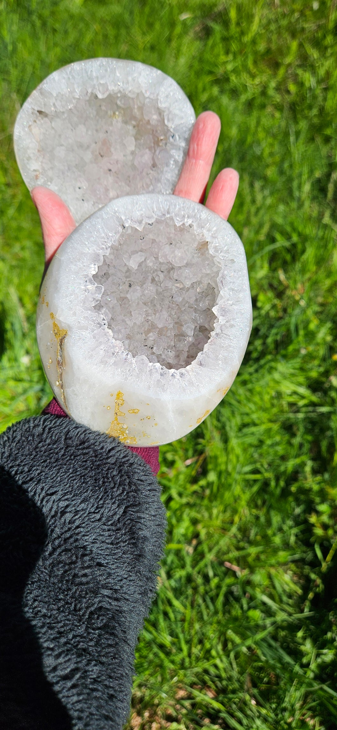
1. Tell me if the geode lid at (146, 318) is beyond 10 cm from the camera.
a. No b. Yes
b
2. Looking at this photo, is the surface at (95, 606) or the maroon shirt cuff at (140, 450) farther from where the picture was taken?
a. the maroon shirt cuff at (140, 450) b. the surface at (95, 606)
a
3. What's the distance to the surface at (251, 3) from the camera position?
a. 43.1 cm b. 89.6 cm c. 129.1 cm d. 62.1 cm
a
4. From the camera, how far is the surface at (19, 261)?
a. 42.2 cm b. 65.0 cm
a
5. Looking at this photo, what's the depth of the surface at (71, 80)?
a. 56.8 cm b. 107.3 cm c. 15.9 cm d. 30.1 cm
d
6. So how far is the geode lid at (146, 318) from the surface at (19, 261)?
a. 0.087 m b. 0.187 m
b
